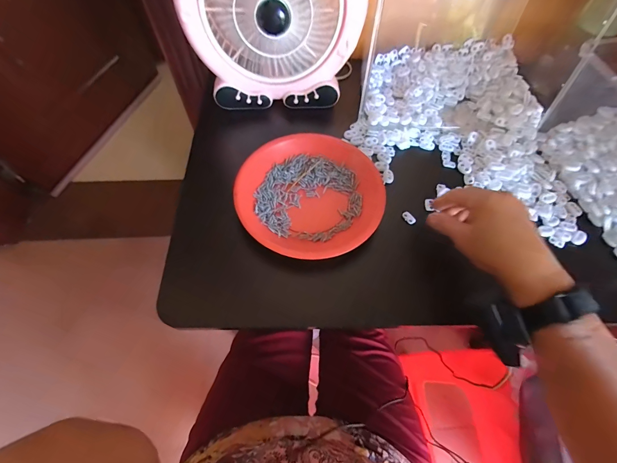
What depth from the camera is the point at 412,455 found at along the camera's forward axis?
44.0 centimetres

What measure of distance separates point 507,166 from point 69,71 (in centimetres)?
162.8

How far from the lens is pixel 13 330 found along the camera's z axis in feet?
3.437

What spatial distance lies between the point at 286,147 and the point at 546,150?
0.397 m

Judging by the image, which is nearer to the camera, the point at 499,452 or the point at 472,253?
the point at 472,253

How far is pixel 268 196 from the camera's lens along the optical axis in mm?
418

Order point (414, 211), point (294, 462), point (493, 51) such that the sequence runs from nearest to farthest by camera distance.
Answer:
point (294, 462) → point (414, 211) → point (493, 51)

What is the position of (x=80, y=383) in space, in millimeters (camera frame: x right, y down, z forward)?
(-786, 523, 1044)

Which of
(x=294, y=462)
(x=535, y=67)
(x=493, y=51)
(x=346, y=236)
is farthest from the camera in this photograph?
(x=535, y=67)

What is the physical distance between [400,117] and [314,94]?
14.3 cm

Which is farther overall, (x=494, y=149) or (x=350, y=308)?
(x=494, y=149)

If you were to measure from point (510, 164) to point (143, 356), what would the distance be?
1.240 meters

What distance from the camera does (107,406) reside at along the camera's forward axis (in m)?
1.039

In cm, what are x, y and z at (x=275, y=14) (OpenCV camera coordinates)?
(-4.2, -27.6, 38.7)

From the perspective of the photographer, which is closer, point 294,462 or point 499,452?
point 294,462

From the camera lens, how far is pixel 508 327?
29.0 centimetres

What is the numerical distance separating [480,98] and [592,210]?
241 millimetres

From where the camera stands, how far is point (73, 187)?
1.276 m

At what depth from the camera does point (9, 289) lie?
3.555ft

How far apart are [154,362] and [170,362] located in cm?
5.3

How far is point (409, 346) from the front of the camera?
103.1 centimetres

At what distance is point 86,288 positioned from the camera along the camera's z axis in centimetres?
108.5

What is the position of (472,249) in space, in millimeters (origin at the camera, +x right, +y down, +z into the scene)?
(167, 19, 309)
